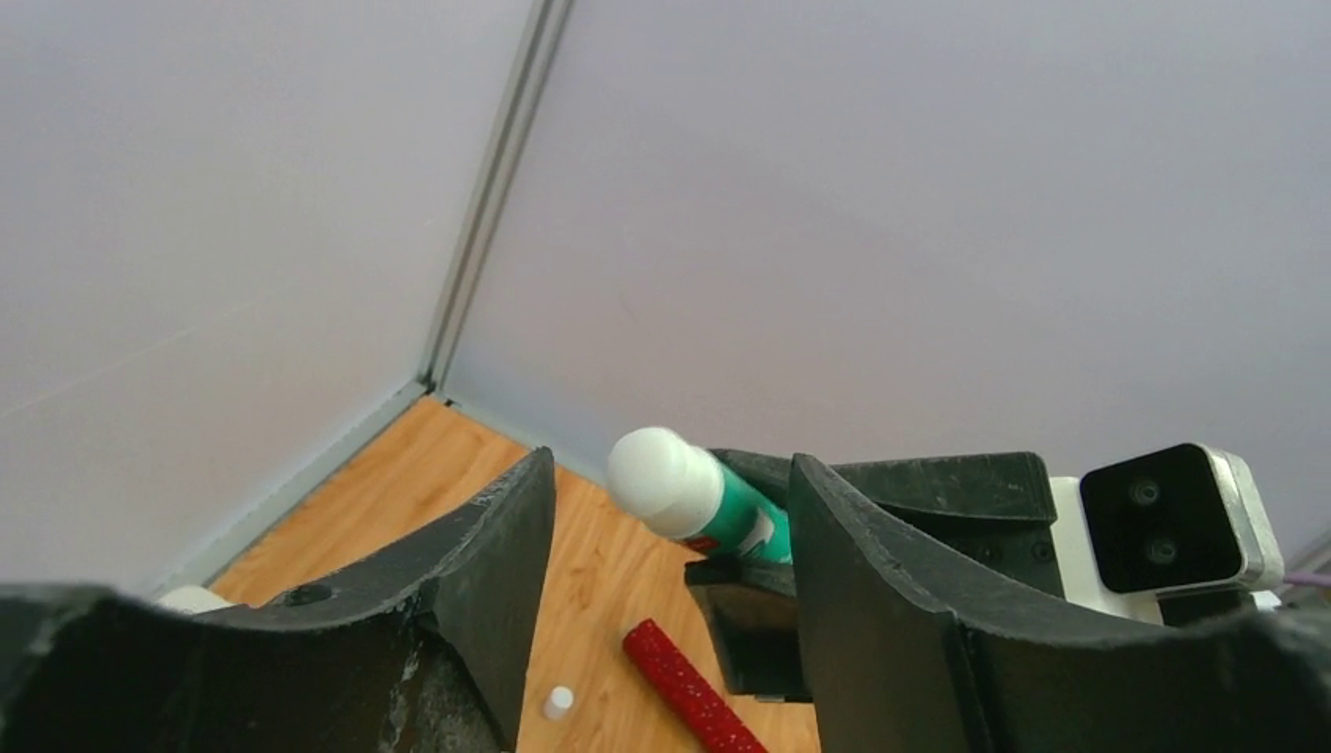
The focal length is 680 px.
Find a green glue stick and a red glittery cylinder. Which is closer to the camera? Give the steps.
Green glue stick: pixel (672, 485), depth ~ 12.2 cm
Red glittery cylinder: pixel (667, 670), depth ~ 63.5 cm
Depths: 12.2 < 63.5
Answer: green glue stick
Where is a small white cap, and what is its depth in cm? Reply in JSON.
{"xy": [556, 706], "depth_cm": 57.7}
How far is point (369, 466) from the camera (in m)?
0.709
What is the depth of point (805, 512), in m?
0.127
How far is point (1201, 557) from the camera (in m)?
0.193
